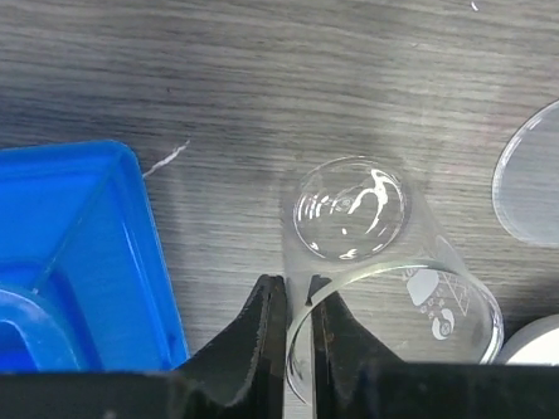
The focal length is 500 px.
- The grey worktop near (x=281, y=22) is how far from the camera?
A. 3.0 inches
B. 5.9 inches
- B
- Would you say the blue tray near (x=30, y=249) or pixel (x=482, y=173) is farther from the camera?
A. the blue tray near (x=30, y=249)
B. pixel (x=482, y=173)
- B
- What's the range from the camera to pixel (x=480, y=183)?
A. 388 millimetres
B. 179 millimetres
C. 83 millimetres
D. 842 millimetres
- B
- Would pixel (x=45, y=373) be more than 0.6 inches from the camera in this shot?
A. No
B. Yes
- B
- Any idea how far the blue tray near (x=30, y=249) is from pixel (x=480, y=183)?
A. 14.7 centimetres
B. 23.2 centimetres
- A
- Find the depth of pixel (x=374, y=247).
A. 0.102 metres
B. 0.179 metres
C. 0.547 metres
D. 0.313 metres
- B
